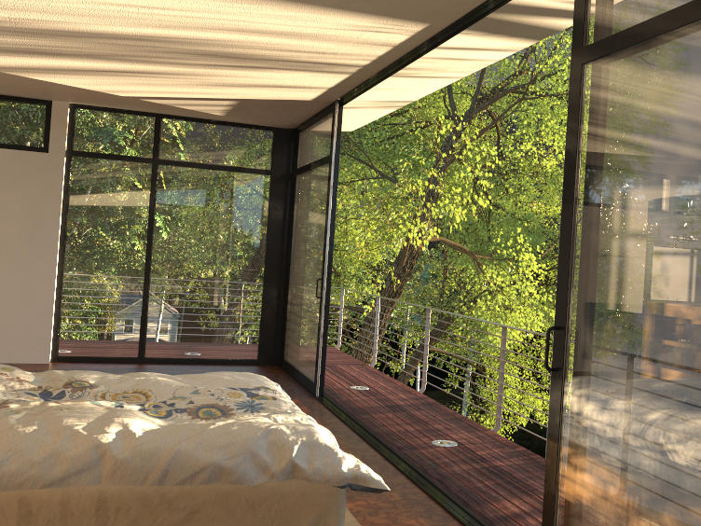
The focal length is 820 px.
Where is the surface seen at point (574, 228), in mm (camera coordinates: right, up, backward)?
(827, 125, -2975)

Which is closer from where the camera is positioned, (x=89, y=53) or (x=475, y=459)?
(x=89, y=53)

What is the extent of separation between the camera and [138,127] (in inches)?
331

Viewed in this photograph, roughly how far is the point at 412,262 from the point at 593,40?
9.59 metres

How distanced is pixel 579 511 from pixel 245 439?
1.18m

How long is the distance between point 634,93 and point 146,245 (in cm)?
655

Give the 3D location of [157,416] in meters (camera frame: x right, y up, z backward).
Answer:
(-0.70, -0.56, -3.12)

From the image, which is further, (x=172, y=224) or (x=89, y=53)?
(x=172, y=224)

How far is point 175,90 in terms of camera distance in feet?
19.7

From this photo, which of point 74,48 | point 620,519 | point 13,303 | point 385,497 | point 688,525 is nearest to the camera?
point 688,525

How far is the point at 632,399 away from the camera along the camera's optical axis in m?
2.56

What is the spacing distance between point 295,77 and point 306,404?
2.58 m

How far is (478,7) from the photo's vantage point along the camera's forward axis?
13.2 ft

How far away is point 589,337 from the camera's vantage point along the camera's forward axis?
283cm

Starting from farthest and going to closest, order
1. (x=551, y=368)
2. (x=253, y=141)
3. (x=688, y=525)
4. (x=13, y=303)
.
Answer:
(x=253, y=141) > (x=13, y=303) > (x=551, y=368) > (x=688, y=525)

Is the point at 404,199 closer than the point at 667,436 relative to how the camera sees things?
No

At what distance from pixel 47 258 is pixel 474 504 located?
546cm

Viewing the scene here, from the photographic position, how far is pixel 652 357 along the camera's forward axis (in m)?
2.47

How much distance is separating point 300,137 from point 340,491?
602 centimetres

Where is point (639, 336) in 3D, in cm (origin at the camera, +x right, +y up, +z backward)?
(92, -23, -254)

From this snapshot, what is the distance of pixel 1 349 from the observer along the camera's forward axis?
8089mm

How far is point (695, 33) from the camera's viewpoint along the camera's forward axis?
2.34 m

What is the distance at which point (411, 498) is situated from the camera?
4.21 metres
